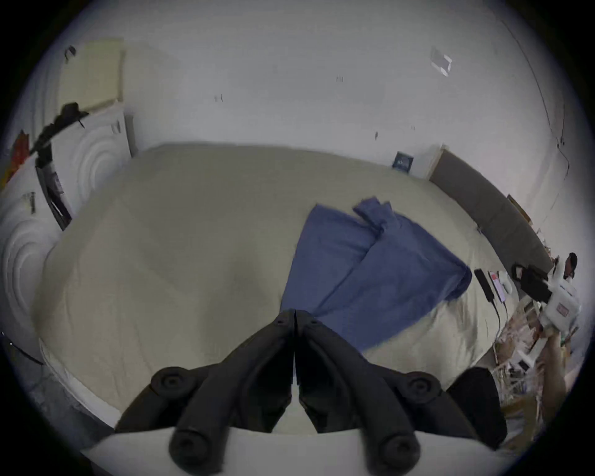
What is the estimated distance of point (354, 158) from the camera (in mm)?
989

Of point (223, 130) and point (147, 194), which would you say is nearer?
point (147, 194)

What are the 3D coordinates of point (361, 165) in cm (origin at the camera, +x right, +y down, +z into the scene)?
(37.1, -42.9, 92.1)

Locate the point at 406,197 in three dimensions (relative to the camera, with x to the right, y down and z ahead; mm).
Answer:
(512, -195, 715)

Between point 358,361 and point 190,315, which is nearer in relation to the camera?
point 358,361

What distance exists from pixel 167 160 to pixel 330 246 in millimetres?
816

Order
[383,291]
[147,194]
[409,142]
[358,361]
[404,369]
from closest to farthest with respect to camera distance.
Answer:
[358,361], [404,369], [383,291], [147,194], [409,142]

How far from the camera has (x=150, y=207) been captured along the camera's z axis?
1.270 ft

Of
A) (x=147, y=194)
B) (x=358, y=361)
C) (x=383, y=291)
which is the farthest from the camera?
(x=147, y=194)

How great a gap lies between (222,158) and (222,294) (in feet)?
2.108

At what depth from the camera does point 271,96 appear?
28.98 inches

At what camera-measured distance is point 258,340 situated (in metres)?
0.074

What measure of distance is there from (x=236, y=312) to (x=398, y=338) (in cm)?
30.8

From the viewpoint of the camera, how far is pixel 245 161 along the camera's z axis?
677 mm

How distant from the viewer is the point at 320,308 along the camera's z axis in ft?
0.958

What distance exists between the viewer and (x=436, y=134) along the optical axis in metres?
0.905

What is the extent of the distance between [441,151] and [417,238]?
3.601ft

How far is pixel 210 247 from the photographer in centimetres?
34.0

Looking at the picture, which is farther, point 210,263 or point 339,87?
point 339,87

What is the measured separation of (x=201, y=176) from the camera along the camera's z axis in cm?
53.7

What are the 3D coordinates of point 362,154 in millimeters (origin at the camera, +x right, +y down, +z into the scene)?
(433, -563, 1039)

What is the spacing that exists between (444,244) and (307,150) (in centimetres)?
84.4

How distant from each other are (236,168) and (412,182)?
3.303ft
